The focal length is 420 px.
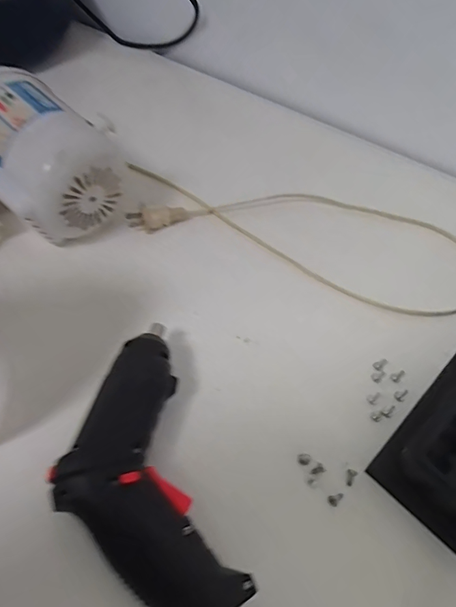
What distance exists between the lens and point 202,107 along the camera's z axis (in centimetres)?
62.9

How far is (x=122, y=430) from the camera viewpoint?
0.255m

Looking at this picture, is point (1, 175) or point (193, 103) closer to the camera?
point (1, 175)

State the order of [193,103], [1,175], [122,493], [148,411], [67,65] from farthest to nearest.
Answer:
[193,103], [67,65], [1,175], [148,411], [122,493]

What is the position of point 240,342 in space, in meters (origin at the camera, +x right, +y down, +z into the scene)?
(0.009, 0.031, 0.335)

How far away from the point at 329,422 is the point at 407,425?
0.175ft

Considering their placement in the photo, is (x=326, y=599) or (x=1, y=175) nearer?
(x=326, y=599)

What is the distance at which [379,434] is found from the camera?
0.986 ft

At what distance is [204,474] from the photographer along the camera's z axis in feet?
0.891

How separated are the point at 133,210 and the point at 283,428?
0.235 m

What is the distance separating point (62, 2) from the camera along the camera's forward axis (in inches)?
22.95

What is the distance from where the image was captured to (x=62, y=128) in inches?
12.31

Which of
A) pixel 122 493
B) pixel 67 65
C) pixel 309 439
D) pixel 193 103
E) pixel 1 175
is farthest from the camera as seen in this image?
pixel 193 103

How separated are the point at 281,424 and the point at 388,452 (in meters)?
0.072

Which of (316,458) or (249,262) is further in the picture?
(249,262)

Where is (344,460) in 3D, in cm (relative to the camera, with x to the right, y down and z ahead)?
(7.8, 10.5, 28.7)

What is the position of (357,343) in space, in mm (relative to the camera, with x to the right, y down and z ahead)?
(104, 32, 345)

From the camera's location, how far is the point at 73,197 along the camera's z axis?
32.7cm

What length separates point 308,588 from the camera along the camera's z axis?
0.253m

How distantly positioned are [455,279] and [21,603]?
1.353ft

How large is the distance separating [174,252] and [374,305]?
0.183 metres

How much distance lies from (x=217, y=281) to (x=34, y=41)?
52.9 centimetres

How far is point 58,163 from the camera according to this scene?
1.026ft
